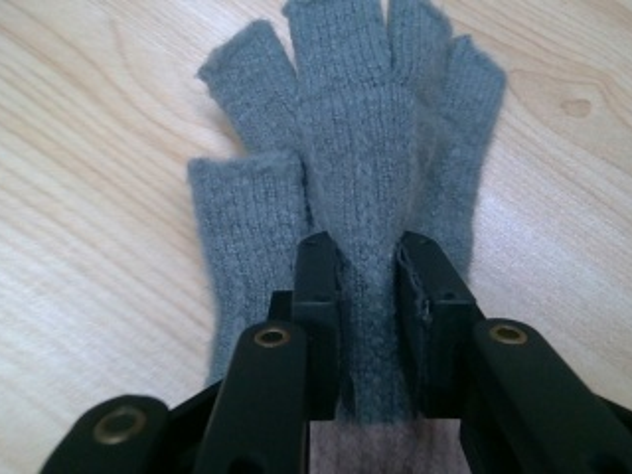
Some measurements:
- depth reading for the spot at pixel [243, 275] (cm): 10.2
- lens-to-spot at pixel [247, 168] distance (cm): 10.5
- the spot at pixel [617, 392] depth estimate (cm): 11.8
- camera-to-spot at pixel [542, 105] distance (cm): 13.2
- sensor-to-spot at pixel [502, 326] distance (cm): 7.0
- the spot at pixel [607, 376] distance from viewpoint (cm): 11.9
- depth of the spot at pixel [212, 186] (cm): 10.5
